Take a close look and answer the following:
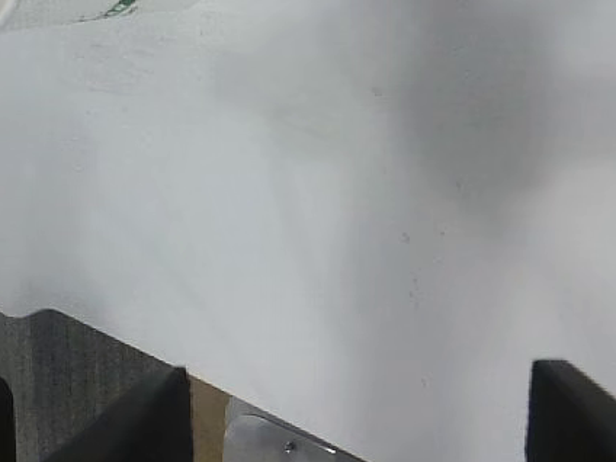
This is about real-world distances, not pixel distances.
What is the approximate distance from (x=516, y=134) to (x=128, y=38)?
0.751ft

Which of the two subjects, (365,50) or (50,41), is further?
(50,41)

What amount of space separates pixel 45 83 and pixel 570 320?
1.111ft

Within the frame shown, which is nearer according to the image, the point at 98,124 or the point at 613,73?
the point at 613,73

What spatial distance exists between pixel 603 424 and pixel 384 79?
25.5 centimetres

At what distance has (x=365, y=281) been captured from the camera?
35.4 cm

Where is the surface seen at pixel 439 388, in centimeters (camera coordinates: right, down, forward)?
(6.1, 7.3, 34.1)

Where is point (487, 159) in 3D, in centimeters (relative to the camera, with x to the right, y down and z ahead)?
(7.5, -3.0, 30.9)

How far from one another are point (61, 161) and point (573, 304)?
319mm

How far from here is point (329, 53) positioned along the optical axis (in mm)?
345

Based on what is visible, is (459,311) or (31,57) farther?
(31,57)

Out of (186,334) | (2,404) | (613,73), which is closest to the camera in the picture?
(613,73)

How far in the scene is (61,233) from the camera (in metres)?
0.48

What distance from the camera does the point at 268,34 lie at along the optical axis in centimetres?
36.4

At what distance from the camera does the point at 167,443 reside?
0.353 feet

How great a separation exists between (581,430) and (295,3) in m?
0.29

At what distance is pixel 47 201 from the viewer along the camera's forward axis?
48.3 centimetres

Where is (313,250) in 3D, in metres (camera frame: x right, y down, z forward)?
(0.003, 0.010, 0.370)

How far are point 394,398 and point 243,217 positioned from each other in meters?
0.12

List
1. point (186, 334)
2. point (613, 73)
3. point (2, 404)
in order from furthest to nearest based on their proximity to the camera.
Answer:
point (2, 404) > point (186, 334) > point (613, 73)

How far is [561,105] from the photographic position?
288 mm

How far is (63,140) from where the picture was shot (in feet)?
1.53

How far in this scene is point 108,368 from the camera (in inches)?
72.33
